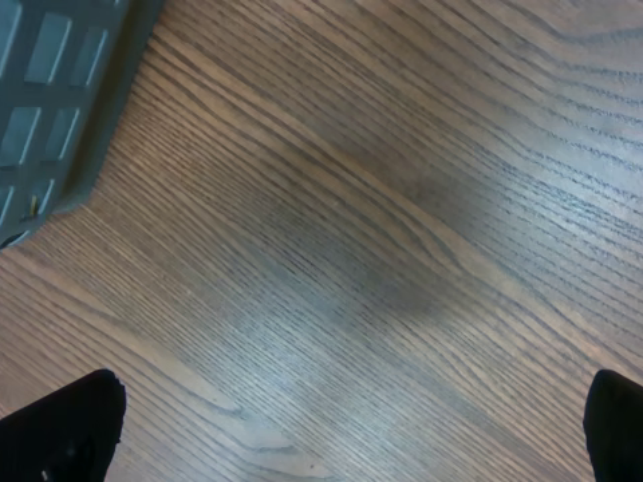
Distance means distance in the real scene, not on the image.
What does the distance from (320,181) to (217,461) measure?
0.194m

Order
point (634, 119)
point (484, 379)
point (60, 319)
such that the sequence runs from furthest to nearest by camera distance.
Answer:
1. point (60, 319)
2. point (484, 379)
3. point (634, 119)

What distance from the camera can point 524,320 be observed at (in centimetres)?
22.0

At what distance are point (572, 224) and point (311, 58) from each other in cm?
15.5

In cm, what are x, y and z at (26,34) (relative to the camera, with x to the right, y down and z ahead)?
(-10.3, -7.2, 15.7)

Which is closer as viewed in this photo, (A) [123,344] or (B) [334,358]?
(B) [334,358]

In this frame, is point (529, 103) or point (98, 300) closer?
point (529, 103)

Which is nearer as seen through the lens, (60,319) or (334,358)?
(334,358)

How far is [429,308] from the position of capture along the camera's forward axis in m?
0.231

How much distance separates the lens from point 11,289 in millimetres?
297

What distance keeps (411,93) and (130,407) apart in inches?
10.34

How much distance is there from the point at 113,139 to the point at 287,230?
0.378 feet

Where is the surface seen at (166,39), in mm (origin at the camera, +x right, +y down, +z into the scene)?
(-83, -108, 238)

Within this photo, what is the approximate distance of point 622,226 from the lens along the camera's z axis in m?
0.200

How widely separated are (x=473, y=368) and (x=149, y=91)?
0.770ft

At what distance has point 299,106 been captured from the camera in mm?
228

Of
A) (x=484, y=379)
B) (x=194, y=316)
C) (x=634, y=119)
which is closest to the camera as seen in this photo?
(x=634, y=119)

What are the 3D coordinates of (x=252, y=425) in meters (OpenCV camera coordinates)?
(-0.042, 0.115, 0.272)

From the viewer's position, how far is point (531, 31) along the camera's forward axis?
0.640ft

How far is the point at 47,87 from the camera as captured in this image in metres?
0.181

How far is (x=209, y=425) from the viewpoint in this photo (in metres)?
0.280

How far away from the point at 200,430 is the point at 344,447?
0.095 m

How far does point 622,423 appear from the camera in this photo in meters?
0.077
